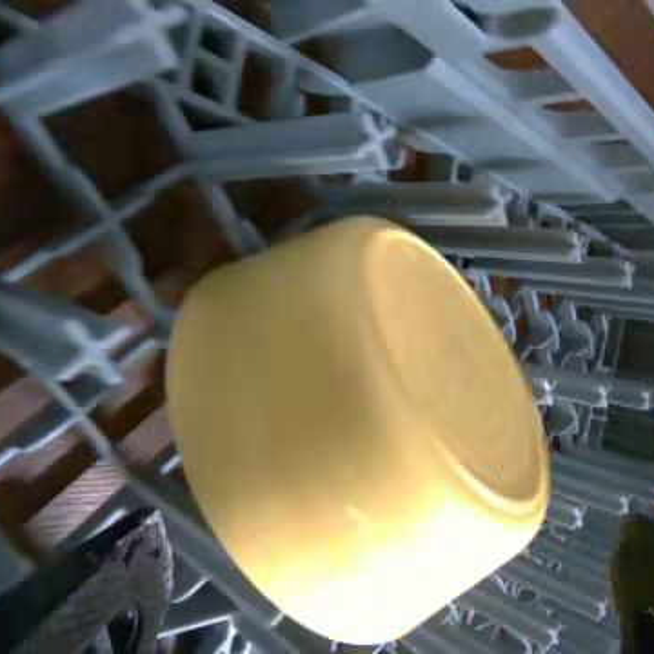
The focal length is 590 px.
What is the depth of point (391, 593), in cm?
13.8
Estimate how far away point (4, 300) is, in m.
0.144
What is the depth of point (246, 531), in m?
0.127
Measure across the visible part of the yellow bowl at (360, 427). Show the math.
Actual size ~ 10.1 cm
Edge pixels: (254, 257), (454, 597)
Size in pixels = sqrt((454 - 254)**2 + (597 - 257)**2) = 394 px
